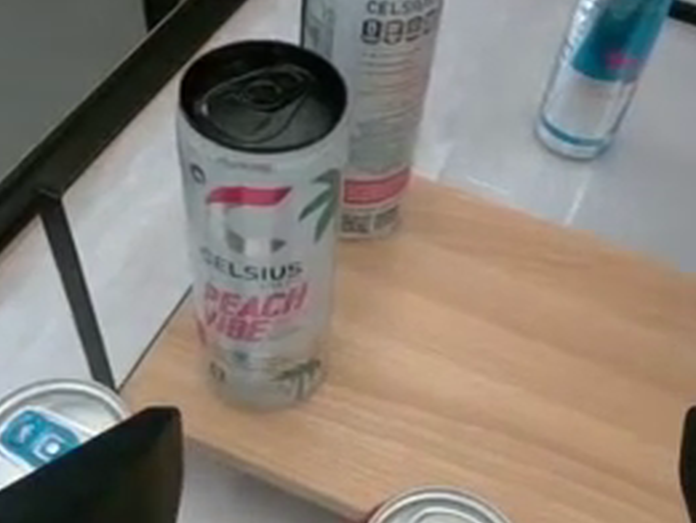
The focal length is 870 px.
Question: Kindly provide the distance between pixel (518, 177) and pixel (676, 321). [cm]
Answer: approx. 16 centimeters

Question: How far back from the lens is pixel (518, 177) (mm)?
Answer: approx. 554 millimeters

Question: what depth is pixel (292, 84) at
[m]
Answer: approx. 0.28 meters

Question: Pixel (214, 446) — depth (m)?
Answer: approx. 0.37 meters

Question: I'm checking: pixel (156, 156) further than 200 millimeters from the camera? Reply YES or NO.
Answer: YES

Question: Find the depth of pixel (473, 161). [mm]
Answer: approx. 560 millimeters

